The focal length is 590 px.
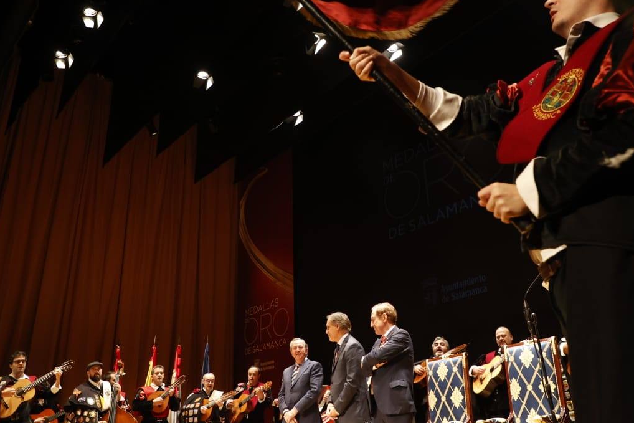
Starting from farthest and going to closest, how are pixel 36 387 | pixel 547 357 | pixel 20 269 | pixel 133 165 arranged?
pixel 133 165
pixel 20 269
pixel 36 387
pixel 547 357

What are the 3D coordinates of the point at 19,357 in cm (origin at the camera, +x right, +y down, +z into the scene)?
(-351, 172, 730)

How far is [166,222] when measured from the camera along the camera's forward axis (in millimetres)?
11448

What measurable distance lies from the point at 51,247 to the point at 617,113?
10317 millimetres

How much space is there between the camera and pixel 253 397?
8.23m

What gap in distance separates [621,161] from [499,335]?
18.1 feet

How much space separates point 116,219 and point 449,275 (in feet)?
21.1

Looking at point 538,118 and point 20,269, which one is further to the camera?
point 20,269

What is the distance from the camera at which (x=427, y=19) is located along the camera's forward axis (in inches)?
65.5

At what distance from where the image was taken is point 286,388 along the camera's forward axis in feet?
18.8

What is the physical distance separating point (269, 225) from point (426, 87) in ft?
32.2

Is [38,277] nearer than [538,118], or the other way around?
[538,118]

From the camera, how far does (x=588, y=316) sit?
3.03 feet

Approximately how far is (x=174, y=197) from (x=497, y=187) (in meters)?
11.0

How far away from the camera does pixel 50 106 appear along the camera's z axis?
34.9 ft

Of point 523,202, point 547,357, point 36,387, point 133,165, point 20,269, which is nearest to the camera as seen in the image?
point 523,202

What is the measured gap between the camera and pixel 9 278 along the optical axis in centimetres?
946

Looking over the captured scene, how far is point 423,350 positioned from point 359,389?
9.64ft

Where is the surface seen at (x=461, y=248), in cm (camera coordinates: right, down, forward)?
(175, 45, 711)

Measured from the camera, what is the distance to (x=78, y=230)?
34.2 feet

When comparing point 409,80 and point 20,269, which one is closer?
point 409,80

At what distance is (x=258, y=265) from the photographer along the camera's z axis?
37.2 feet

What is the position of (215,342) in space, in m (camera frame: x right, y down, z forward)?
(-1.87, 2.42, 11.18)
